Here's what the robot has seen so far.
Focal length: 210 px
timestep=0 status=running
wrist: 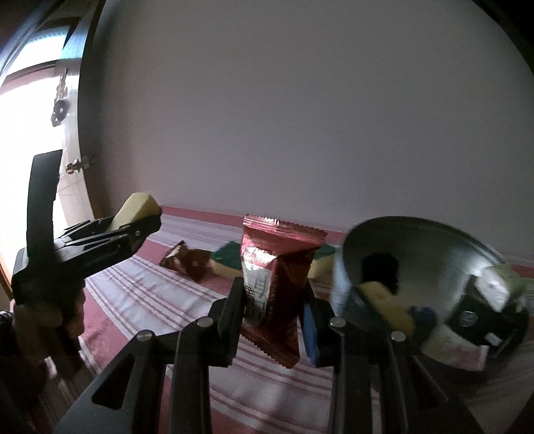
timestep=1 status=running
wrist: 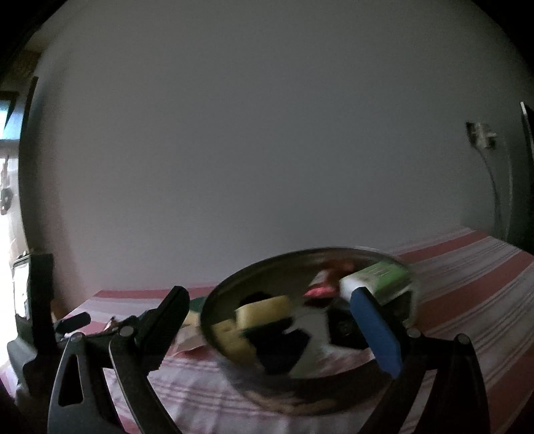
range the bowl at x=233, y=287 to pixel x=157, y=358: 9 in.
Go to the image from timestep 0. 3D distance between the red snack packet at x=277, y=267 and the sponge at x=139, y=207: 6 in.
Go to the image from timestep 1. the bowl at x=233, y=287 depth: 12 in.
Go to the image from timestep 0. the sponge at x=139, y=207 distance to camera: 7 in.
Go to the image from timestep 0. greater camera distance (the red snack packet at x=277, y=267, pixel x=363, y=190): Pixel x=363, y=190.
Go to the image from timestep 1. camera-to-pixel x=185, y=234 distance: 18 in.
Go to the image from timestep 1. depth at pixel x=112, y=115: 15 in.
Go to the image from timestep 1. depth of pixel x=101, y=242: 19 in.
